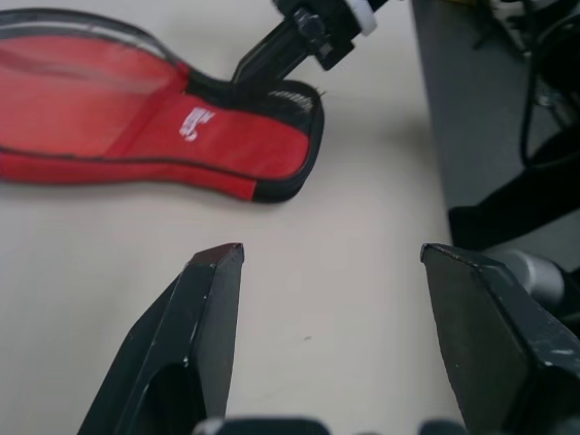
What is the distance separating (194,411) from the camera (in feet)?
0.210

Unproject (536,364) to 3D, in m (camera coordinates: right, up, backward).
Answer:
(0.037, -0.022, -0.059)

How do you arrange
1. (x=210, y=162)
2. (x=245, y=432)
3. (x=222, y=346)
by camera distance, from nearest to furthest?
(x=245, y=432), (x=222, y=346), (x=210, y=162)

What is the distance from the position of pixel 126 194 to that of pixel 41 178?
47mm

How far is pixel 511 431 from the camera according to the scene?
0.064 metres

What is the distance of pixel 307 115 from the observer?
11.85 inches

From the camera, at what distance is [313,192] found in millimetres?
286

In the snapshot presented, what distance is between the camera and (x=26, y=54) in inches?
11.77

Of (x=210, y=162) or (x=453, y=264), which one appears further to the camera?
(x=210, y=162)

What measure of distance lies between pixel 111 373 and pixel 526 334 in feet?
0.211

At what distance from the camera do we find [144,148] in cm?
26.4

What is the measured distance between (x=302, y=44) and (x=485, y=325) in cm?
24.2

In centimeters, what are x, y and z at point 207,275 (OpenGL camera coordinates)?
(-1.5, -1.1, -7.6)

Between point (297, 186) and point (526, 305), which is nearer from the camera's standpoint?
point (526, 305)

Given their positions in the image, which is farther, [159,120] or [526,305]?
[159,120]

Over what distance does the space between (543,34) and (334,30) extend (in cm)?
13.7

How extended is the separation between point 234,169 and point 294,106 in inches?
3.13

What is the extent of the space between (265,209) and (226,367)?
0.629 feet

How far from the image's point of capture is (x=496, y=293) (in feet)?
0.230

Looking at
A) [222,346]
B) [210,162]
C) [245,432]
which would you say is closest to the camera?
[245,432]

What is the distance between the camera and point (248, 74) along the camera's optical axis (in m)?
0.287

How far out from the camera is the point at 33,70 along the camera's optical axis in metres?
0.291

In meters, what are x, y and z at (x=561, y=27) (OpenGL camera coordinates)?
(0.171, 0.120, -0.250)
